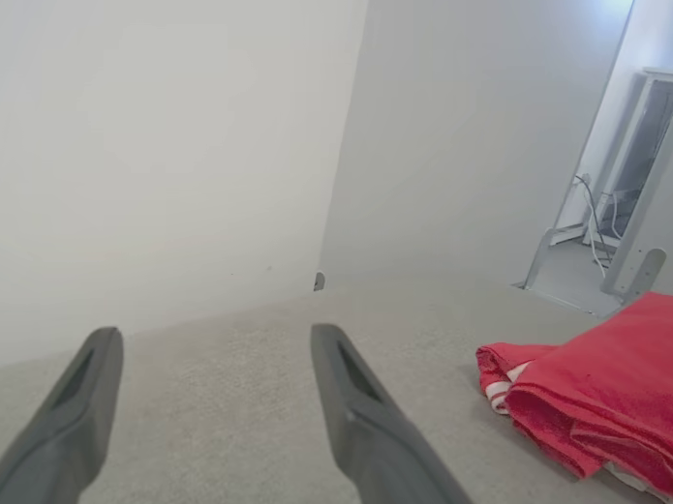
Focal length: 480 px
the spot at pixel [140, 375] depth from viewpoint:
27.8 centimetres.
depth difference (the spot at pixel [57, 326] farther than the spot at pixel [549, 470]):
17.7 centimetres.
distance between the spot at pixel [57, 326] and the spot at pixel [378, 456]:
48.6 centimetres.
